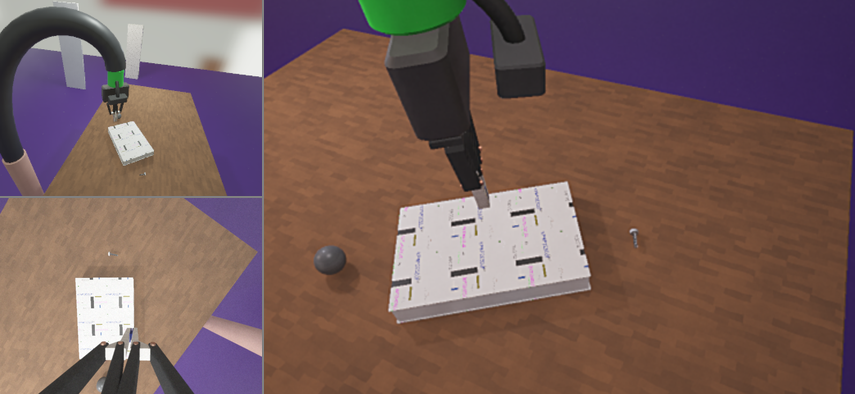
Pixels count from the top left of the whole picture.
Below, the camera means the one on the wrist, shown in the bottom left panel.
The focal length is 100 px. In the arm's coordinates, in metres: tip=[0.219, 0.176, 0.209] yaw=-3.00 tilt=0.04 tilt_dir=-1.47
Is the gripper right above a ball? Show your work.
Ball: at (100, 384)
Spot straight below the gripper: (136, 310)
Error right in the picture ≈ -0.108 m
Error up in the picture ≈ -0.229 m
Picture right, in the arm's axes = (cos(yaw), sin(yaw)) = (cos(-3.00), sin(-3.00)) = (-0.990, -0.141)
Picture up, in the arm's axes = (-sin(yaw), cos(yaw)) = (0.141, -0.990)
Move = error right × picture right + error up × picture up = -0.108 × (-0.990, -0.141) + (-0.229) × (0.141, -0.990) = (0.075, 0.242) m
Target = tip + move = (0.219, 0.176) + (0.075, 0.242) = (0.294, 0.418) m
Distance to move = √(0.075² + 0.242²) = 0.253 m
Lined up (within 0.02 m)? 0.253 ≥ 0.02, so no
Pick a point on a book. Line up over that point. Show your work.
Book: at (103, 311)
Spot straight below the gripper: (136, 310)
Error right in the picture ≈ -0.098 m
Error up in the picture ≈ 0.000 m
Picture right, in the arm's axes = (cos(yaw), sin(yaw)) = (cos(-3.00), sin(-3.00)) = (-0.990, -0.141)
Picture up, in the arm's axes = (-sin(yaw), cos(yaw)) = (0.141, -0.990)
Move = error right × picture right + error up × picture up = -0.098 × (-0.990, -0.141) + 0.000 × (0.141, -0.990) = (0.097, 0.014) m
Target = tip + move = (0.219, 0.176) + (0.097, 0.014) = (0.316, 0.190) m
Distance to move = √(0.097² + 0.014²) = 0.098 m
Already lined up (within 0.02 m)? 0.098 ≥ 0.02, so no
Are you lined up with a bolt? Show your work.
Bolt: at (111, 254)
Spot straight below the gripper: (136, 310)
Error right in the picture ≈ -0.079 m
Error up in the picture ≈ 0.174 m
Picture right, in the arm's axes = (cos(yaw), sin(yaw)) = (cos(-3.00), sin(-3.00)) = (-0.990, -0.141)
Picture up, in the arm's axes = (-sin(yaw), cos(yaw)) = (0.141, -0.990)
Move = error right × picture right + error up × picture up = -0.079 × (-0.990, -0.141) + 0.174 × (0.141, -0.990) = (0.103, -0.161) m
Target = tip + move = (0.219, 0.176) + (0.103, -0.161) = (0.322, 0.015) m
Distance to move = √(0.103² + (-0.161)²) = 0.191 m
Lined up (within 0.02 m)? 0.191 ≥ 0.02, so no
